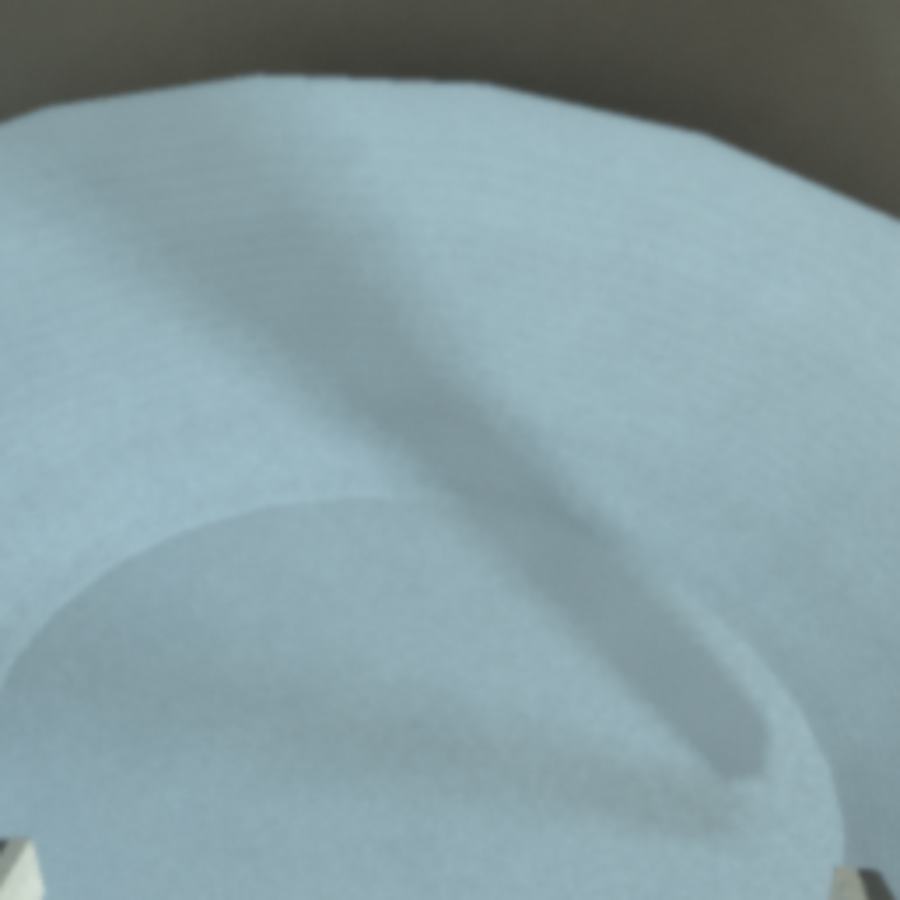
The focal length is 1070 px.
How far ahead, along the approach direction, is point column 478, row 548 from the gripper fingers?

0.3 inches

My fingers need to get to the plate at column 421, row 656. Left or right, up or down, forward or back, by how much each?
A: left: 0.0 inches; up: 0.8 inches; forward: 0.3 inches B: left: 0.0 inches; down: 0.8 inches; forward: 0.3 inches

A: left: 0.0 inches; up: 0.8 inches; forward: 0.3 inches

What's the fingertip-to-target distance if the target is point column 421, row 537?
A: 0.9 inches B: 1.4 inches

B: 1.4 inches

